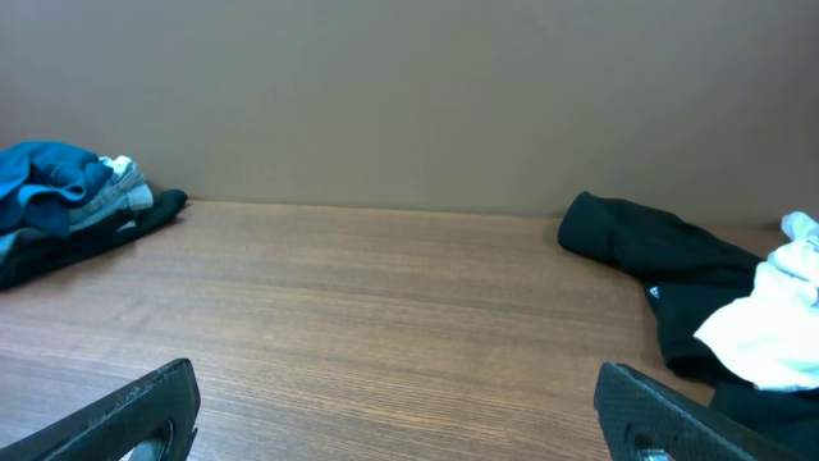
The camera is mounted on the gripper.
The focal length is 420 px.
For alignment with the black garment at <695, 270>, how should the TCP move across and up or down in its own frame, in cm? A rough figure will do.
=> Right: 28 cm / down: 13 cm.
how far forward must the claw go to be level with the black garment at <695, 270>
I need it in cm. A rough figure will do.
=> 27 cm.
